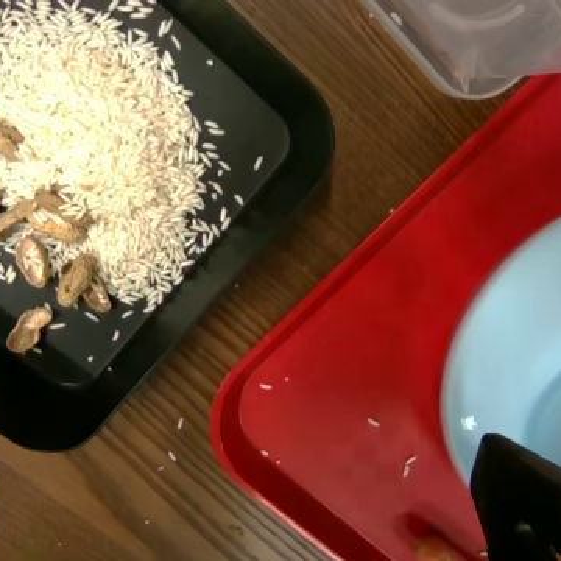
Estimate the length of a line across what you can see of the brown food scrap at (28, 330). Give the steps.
True size ~ 2.5 cm
Opposite edges: (16, 351), (42, 307)
Apparent size = sqrt((42 - 16)**2 + (351 - 307)**2) = 51 px
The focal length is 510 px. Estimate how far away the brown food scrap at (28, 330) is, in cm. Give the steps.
Depth = focal length * true size / apparent size = 510 * 2.5 / 51 = 25.0 cm
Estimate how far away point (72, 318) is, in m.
0.239
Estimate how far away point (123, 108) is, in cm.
20.4
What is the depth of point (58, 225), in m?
0.216
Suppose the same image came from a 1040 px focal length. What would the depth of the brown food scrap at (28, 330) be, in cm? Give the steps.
Depth = focal length * true size / apparent size = 1040 * 2.5 / 51 = 51.0 cm
